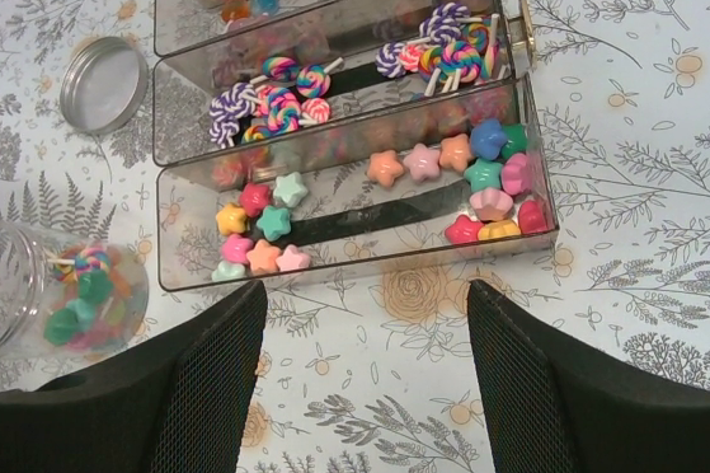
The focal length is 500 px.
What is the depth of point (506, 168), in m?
0.281
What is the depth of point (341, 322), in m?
0.317
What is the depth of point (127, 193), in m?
0.398
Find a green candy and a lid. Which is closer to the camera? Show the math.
Green candy: at (62, 322), depth: about 31.7 cm
Lid: at (103, 93), depth: about 42.9 cm
Depths: 31.7 < 42.9
Closer to the camera: green candy
